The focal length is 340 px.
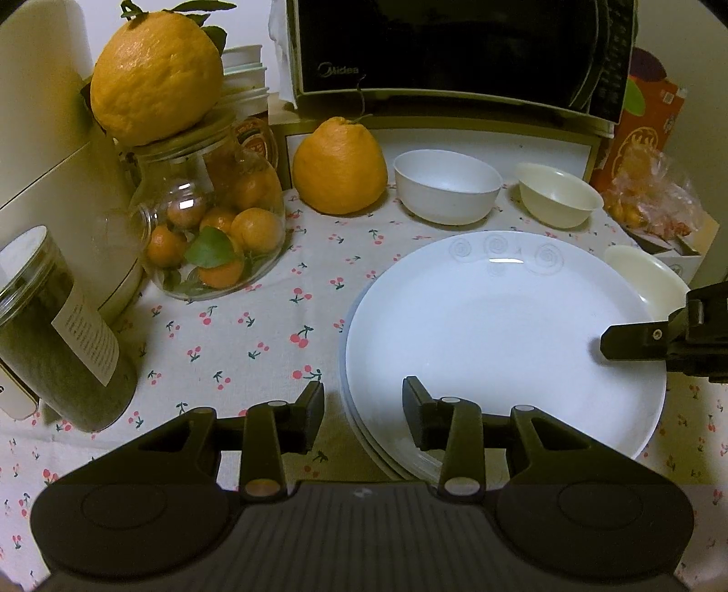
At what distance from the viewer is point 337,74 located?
26.4 cm

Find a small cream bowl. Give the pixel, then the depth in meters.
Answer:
(560, 194), 0.343 meters

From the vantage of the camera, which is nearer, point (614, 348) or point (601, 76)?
point (614, 348)

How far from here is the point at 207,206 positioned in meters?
0.228

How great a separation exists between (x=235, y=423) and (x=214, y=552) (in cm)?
5.1

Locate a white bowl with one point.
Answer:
(446,185)

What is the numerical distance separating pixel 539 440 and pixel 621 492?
2.7 cm

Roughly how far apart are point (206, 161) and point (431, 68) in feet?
0.768

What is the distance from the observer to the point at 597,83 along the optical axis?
275 millimetres

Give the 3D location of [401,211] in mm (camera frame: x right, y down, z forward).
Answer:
(41, -96, 328)

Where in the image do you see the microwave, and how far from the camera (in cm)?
[455, 50], 25.5 cm

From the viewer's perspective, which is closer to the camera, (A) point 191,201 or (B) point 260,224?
(A) point 191,201

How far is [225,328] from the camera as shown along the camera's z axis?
0.216m

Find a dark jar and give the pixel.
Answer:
(55, 337)

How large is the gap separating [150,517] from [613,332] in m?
0.192

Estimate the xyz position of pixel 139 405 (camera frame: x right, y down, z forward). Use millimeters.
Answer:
(-140, 62, 174)

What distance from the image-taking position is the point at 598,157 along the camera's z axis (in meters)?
0.497

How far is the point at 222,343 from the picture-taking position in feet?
0.684

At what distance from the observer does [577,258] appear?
0.579 ft

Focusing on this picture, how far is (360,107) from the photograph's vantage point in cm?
35.0

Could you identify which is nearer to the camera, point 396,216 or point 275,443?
point 275,443
